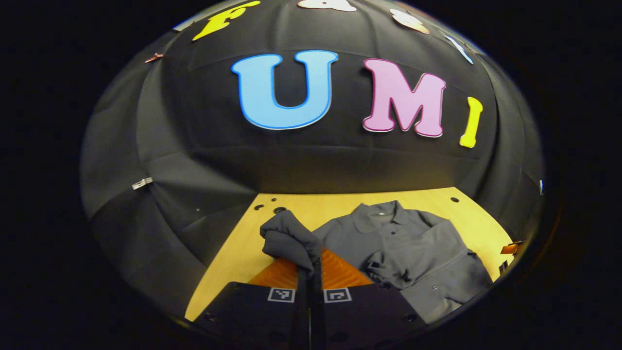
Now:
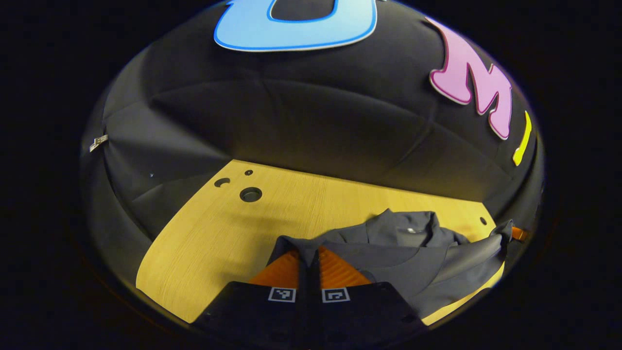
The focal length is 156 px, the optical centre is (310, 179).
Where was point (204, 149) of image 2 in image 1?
[238, 187]
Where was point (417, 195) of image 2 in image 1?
[386, 193]
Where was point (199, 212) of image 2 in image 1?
[252, 223]
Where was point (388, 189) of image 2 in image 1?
[363, 193]
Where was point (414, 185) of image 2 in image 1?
[381, 187]
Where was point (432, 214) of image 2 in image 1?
[396, 201]
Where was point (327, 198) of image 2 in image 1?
[325, 204]
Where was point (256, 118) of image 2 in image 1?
[277, 166]
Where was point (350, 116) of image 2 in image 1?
[326, 158]
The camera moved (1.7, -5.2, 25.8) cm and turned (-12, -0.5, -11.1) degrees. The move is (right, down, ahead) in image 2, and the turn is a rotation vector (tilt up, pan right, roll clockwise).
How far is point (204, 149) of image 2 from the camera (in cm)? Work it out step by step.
In image 1: (238, 187)
Lens distortion: too large to triangulate
Estimated depth ≈ 37.7 cm
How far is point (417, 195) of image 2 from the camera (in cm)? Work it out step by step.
In image 1: (386, 193)
Lens distortion: too large to triangulate
Estimated depth ≈ 38.6 cm
